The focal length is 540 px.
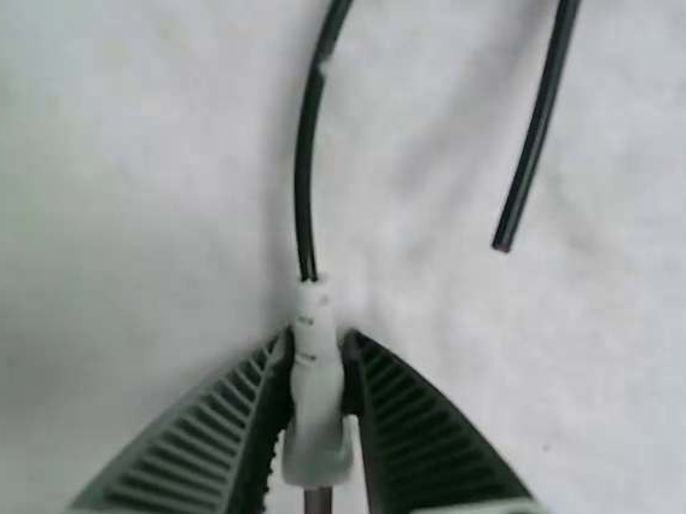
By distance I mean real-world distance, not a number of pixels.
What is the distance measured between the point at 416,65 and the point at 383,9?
0.47 inches

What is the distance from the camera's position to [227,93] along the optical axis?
10.9 cm

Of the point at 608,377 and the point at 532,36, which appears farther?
the point at 608,377

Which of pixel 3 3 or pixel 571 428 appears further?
pixel 571 428

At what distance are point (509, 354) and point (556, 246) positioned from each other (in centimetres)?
2.7

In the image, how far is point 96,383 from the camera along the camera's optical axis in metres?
0.135

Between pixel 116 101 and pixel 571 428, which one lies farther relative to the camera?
pixel 571 428

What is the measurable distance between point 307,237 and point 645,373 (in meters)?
0.087

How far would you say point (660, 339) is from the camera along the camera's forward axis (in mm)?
127

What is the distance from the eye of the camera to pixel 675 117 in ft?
0.363

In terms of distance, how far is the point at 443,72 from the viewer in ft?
0.349

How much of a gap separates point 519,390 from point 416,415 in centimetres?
4.2

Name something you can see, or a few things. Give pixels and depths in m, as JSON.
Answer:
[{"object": "white table", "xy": [94, 142], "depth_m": 0.113}]

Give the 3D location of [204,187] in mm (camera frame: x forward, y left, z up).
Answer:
(116, 30, 15)

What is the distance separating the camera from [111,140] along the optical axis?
0.113 metres

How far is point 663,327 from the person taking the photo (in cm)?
12.6

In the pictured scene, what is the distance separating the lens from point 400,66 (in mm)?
106

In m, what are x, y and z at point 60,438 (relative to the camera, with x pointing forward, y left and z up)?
(0.141, 0.073, -0.047)
